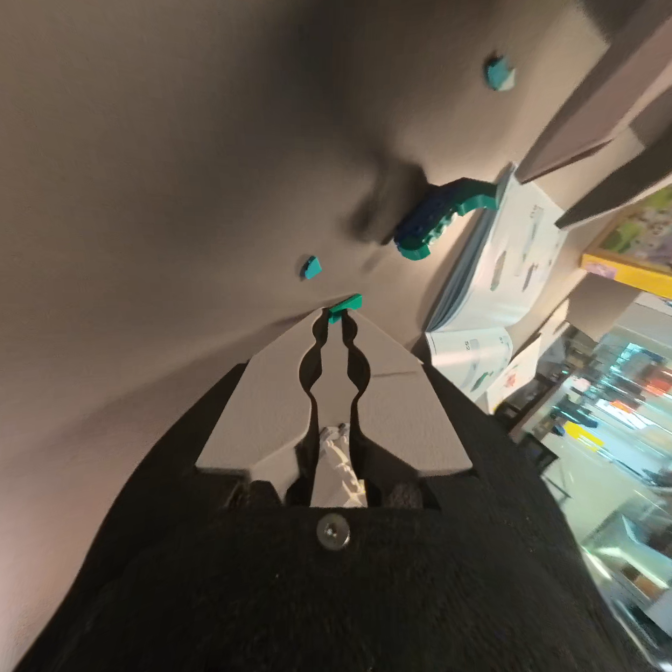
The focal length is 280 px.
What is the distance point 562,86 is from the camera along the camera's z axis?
0.555ft

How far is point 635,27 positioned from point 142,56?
0.134 meters

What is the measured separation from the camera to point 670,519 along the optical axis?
3945mm

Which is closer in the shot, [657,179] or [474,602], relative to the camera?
[474,602]

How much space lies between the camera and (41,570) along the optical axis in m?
0.139

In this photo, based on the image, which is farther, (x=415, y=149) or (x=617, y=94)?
(x=415, y=149)

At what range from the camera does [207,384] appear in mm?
137

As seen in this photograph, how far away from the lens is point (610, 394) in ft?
15.168

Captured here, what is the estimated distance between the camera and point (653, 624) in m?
3.235

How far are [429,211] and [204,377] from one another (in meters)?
0.139

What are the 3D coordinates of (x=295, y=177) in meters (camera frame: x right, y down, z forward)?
(-0.015, -0.061, 0.108)

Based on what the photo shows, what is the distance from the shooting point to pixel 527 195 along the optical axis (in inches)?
8.08

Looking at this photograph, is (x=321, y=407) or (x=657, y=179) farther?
(x=321, y=407)

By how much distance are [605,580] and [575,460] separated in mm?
1557

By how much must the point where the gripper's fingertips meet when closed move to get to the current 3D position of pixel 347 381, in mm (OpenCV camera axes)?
(8, 47, 54)

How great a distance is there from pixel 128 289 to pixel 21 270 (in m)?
0.024

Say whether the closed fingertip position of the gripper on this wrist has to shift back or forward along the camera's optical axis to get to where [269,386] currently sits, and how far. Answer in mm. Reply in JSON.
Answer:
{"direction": "back", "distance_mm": 66}

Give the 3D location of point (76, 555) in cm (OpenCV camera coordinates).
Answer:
(-13.5, 11.5, 14.7)

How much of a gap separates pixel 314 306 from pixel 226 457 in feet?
0.312

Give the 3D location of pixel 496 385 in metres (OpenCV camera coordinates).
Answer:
(0.275, 0.085, 0.484)

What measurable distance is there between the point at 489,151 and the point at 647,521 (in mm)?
6587

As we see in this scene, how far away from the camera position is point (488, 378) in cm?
33.0

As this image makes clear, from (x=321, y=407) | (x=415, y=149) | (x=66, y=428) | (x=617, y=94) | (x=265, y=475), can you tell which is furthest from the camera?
(x=321, y=407)

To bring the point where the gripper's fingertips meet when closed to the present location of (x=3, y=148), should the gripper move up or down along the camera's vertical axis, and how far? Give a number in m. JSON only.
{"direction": "up", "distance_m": 0.031}

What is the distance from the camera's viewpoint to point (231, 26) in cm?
7.7

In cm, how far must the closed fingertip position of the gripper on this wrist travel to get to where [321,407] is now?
8.5

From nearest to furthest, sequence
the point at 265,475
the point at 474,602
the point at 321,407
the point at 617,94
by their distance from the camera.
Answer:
the point at 474,602
the point at 265,475
the point at 617,94
the point at 321,407
